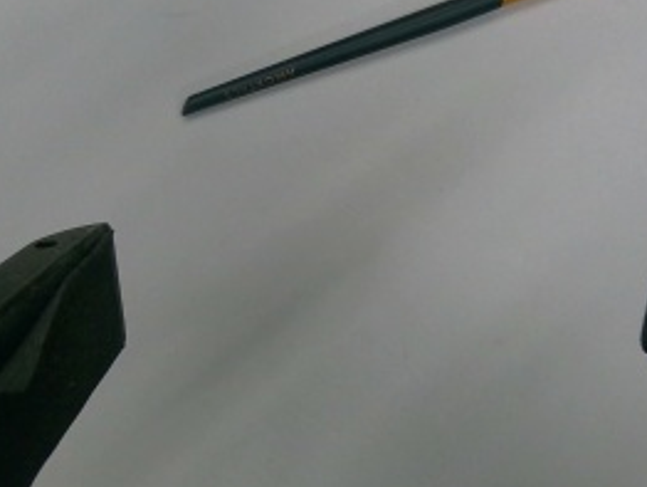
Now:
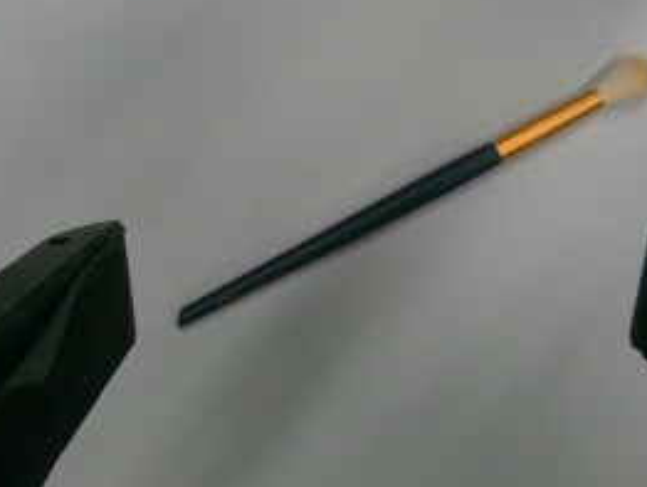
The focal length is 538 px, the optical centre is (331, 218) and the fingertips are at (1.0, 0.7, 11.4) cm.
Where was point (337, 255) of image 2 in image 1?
[342, 69]
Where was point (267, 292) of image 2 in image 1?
[272, 96]
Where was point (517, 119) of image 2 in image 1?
out of view
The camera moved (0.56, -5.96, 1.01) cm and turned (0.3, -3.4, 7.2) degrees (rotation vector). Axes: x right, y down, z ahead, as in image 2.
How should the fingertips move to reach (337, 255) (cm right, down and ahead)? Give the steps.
Same point in image 1: (342, 69)
Lens distortion: small
Without the rotation = (342, 69) rotated by (-0.3, 3.4, -7.2) degrees = (355, 70)
Shift in y = 70 - 255 = -185 px
Pixels from centre = 70 - 218 = -148 px
Depth = (focal length · move down - pixels from centre · move ahead) / shift = (538 · (-5.96) - (-148) · 1.01) / (-185) = (-3206.48 - (-149.48)) / (-185) = -3057 / (-185) = 16.5 cm
Right of the camera = (x - centre x) · depth / focal length = (337 - 331) · 16.5 / 538 = 0.2 cm
Down from the camera = (y - centre y) · depth / focal length = (255 - 218) · 16.5 / 538 = 1.1 cm
From the fingertips = (right, down, depth) - fingertips = (0.2, 1.1, 16.5) - (1.0, 0.7, 11.4) = (-0.8, 0.4, 5.1) cm
Would closing now pinch that exact spot? no
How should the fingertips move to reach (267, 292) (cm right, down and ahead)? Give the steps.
Same point in image 1: (272, 96)
Lens distortion: small
Without the rotation = (272, 96) rotated by (-0.3, 3.4, -7.2) degrees = (290, 106)
Shift in y = 106 - 292 = -186 px
Pixels from centre = 106 - 218 = -112 px
Depth = (focal length · move down - pixels from centre · move ahead) / shift = (538 · (-5.96) - (-112) · 1.01) / (-186) = (-3206.48 - (-113.12)) / (-186) = -3093.36 / (-186) = 16.6 cm
Right of the camera = (x - centre x) · depth / focal length = (267 - 331) · 16.6 / 538 = -2.0 cm
Down from the camera = (y - centre y) · depth / focal length = (292 - 218) · 16.6 / 538 = 2.3 cm
From the fingertips = (right, down, depth) - fingertips = (-2.0, 2.3, 16.6) - (1.0, 0.7, 11.4) = (-3.0, 1.6, 5.2) cm
Would closing now pinch that exact spot? no
